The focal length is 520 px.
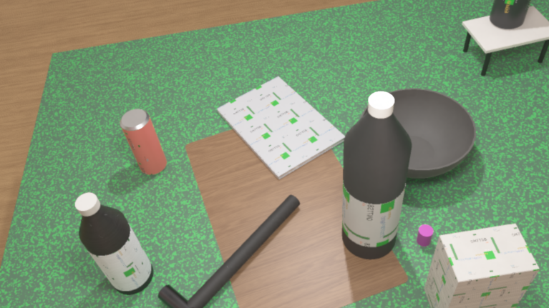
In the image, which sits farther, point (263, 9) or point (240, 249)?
point (263, 9)

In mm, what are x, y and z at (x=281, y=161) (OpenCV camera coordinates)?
(13, 13, 972)

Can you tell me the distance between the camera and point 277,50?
120.5 centimetres

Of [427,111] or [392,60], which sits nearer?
[427,111]

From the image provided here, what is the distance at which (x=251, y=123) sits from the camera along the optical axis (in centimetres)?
104.4

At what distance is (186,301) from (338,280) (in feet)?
0.784

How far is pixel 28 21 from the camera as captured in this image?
2542 millimetres

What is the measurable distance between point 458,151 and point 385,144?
0.340 meters

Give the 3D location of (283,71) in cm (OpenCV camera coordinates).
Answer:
(1.9, -18.3, 115.4)

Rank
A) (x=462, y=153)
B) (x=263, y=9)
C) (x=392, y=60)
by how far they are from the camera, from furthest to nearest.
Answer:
(x=263, y=9)
(x=392, y=60)
(x=462, y=153)

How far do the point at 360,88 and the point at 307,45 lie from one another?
191mm

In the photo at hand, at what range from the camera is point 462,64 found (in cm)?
111.5

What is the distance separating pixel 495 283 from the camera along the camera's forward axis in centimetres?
65.1

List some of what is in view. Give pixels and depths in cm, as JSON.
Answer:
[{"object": "bowl", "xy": [433, 130], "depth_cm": 98.6}, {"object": "cylinder", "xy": [424, 235], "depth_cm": 82.0}, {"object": "hammer", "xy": [224, 274], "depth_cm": 81.3}, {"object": "box", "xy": [479, 276], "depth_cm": 63.7}]

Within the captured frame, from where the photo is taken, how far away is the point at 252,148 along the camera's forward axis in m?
1.002

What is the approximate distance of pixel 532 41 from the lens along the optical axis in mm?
1036

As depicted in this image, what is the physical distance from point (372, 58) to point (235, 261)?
57.6 centimetres

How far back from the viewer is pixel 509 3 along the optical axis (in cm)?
101.6
